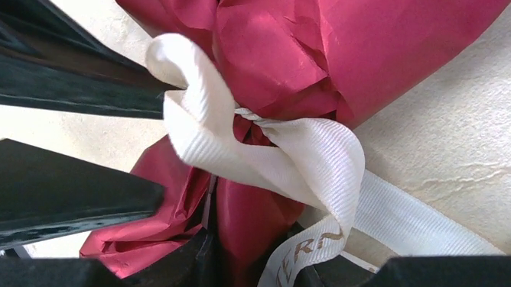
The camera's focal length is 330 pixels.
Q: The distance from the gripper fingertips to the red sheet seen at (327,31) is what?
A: 3.7 inches.
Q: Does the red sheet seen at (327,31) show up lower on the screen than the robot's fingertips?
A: No.
